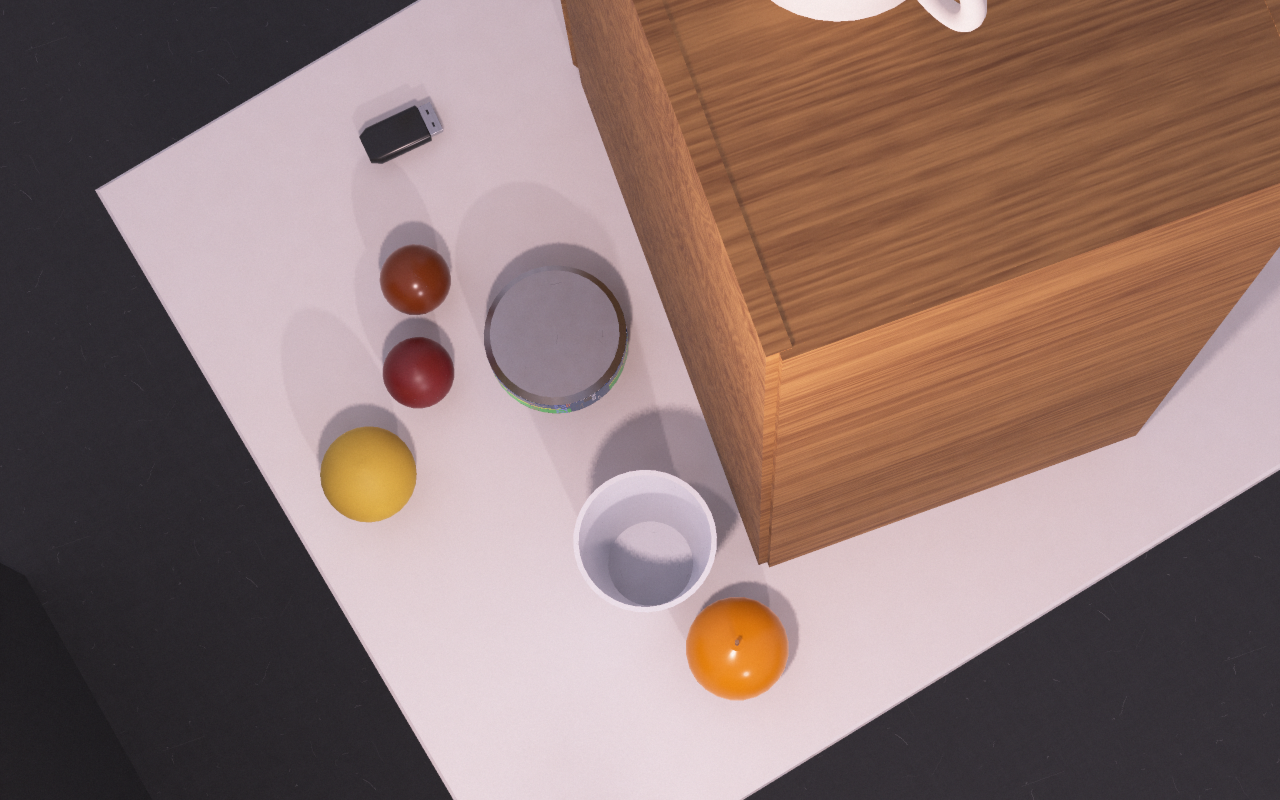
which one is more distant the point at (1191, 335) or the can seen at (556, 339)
can seen at (556, 339)

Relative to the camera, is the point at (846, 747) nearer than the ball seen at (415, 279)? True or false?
false

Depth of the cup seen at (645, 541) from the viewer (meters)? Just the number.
1.72

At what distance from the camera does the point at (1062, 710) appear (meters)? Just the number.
2.51

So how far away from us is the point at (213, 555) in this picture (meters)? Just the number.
2.56

